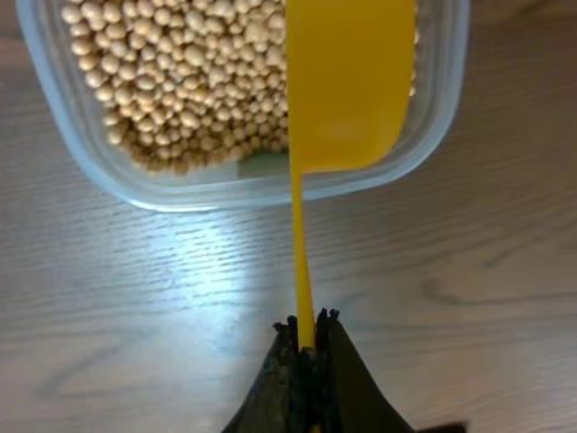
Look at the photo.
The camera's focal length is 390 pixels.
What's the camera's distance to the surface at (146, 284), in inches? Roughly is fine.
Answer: 11 in or so.
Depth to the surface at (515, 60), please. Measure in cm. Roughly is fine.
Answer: Somewhere near 23 cm.
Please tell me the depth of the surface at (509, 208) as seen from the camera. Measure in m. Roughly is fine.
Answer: 0.28 m.
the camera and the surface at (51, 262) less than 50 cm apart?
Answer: Yes.
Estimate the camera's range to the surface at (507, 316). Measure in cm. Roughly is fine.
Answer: Around 34 cm.
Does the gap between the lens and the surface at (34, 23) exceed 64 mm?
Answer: Yes.
